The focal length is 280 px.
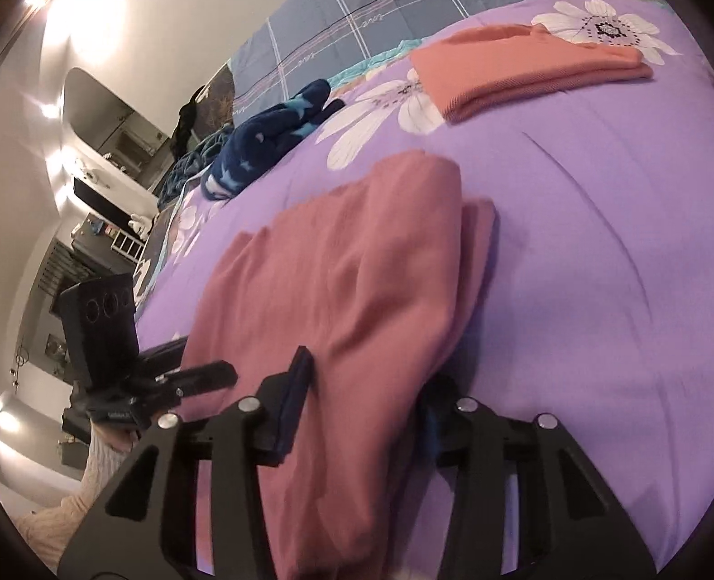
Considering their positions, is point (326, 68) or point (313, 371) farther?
point (326, 68)

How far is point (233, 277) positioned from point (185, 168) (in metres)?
1.208

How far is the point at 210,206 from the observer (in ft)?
2.177

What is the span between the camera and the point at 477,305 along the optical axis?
0.094m

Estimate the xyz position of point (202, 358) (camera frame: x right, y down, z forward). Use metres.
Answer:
(-0.120, 0.054, 0.189)

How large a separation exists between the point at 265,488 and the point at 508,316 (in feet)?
0.439

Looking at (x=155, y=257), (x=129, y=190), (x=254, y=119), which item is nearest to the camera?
(x=254, y=119)

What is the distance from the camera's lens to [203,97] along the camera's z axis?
97.9 centimetres

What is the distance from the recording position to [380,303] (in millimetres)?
101

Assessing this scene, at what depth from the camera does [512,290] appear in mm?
87

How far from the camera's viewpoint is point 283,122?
339 mm

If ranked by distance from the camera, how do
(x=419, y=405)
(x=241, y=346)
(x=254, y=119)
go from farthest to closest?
1. (x=254, y=119)
2. (x=241, y=346)
3. (x=419, y=405)

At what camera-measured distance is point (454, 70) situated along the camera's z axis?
17.0cm

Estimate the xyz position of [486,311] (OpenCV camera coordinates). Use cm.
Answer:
(4.5, 0.8, 9.0)

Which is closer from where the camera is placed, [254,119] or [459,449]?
[459,449]

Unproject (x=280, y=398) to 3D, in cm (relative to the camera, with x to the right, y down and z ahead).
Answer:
(-2.5, 3.5, 8.4)

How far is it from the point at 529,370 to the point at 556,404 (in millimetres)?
14

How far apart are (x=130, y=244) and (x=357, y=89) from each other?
458.0 cm

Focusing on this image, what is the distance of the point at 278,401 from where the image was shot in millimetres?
82

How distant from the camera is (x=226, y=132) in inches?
39.23

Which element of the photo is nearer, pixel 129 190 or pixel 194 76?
pixel 194 76

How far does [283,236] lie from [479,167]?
14.7cm

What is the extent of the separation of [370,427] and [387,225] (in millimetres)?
74
